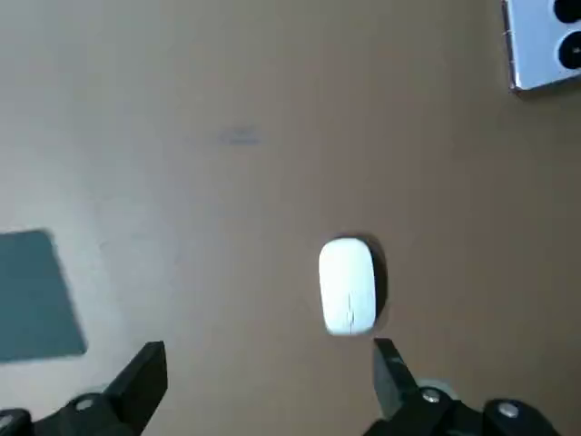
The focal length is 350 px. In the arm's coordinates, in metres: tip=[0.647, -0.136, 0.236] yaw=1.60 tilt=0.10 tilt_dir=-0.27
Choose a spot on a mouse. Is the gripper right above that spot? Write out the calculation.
Mouse: pixel (347, 285)
Going straight down, the gripper lands at: (291, 223)
Error right in the picture ≈ 0.061 m
Error up in the picture ≈ -0.066 m
Picture right, in the arm's axes = (cos(yaw), sin(yaw)) = (cos(1.60), sin(1.60)) = (-0.029, 1.000)
Picture up, in the arm's axes = (-sin(yaw), cos(yaw)) = (-1.000, -0.029)
Move = error right · picture right + error up · picture up = 0.061 · (-0.029, 1.000) + (-0.066) · (-1.000, -0.029) = (0.064, 0.063) m
Goal = tip + move = (0.647, -0.136) + (0.064, 0.063) = (0.711, -0.073) m
Length of the move = √(0.064² + 0.063²) = 0.090 m
Lined up (within 0.02 m)? 0.090 ≥ 0.02, so no
